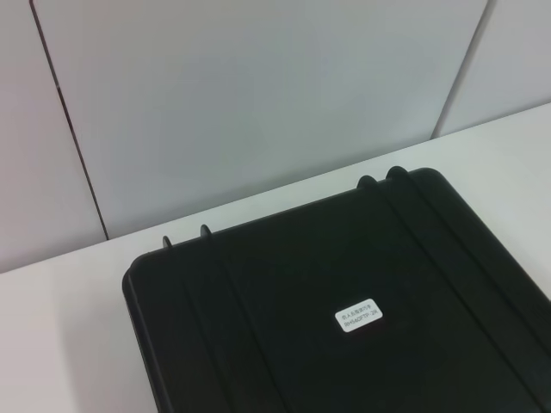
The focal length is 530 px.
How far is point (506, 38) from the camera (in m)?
0.557
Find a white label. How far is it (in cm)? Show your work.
Pixel: (364, 313)
Opposite edges: (339, 324), (377, 306)
Size in pixels = √((377 - 339)² + (324 - 306)²) = 42 px
Real size ≈ 2.9 cm
Distance from the camera = focal length × real size / size in pixels = 530 × 2.9 / 42 = 36.6 cm
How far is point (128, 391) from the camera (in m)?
0.429
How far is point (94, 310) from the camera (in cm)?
47.0
